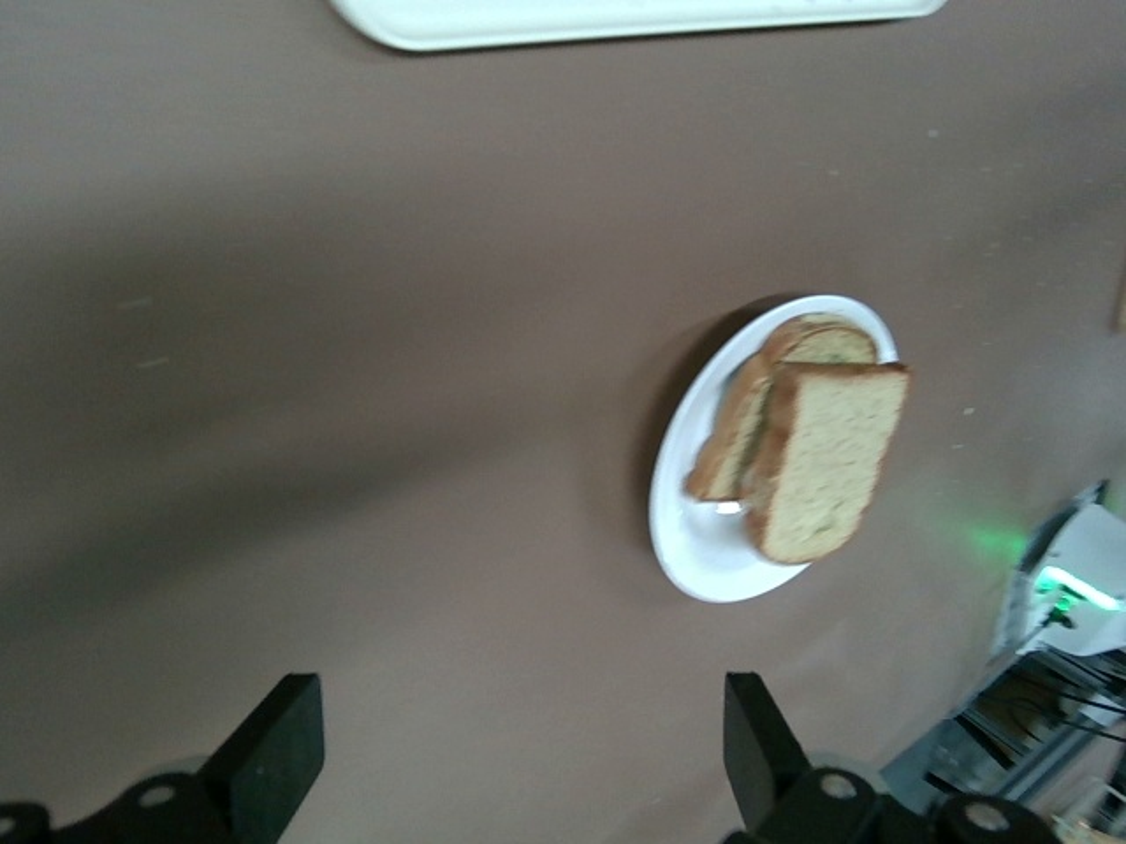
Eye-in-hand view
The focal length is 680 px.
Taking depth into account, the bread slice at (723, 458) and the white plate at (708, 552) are 3 inches apart.
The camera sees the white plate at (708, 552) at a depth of 19 inches.
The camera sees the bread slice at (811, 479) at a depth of 17 inches.
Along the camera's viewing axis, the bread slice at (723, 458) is 17 inches out.
